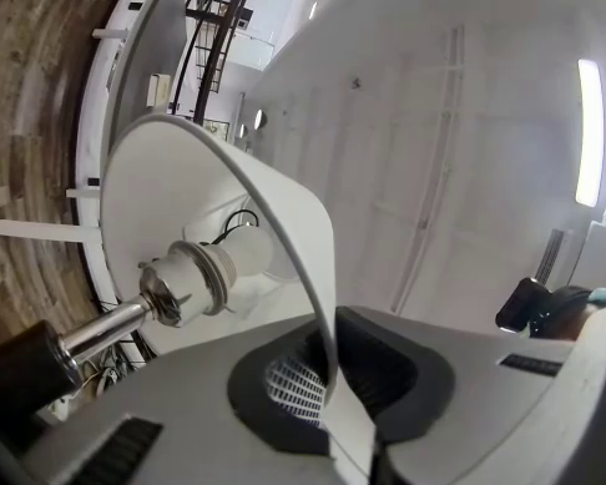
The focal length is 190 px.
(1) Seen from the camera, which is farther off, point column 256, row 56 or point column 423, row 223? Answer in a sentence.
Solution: Between point column 256, row 56 and point column 423, row 223, the greater distance from the camera belongs to point column 256, row 56.
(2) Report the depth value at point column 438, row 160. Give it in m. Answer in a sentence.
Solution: The z-distance from the camera to point column 438, row 160 is 1.78 m.
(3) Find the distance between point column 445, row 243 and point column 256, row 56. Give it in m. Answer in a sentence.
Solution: The segment joining point column 445, row 243 and point column 256, row 56 has a length of 7.01 m.
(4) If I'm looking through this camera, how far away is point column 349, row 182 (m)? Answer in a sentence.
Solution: Relative to the camera, point column 349, row 182 sits at a depth of 3.08 m.
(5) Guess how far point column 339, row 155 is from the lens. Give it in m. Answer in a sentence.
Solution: Seen from the camera, point column 339, row 155 lies at a depth of 3.14 m.
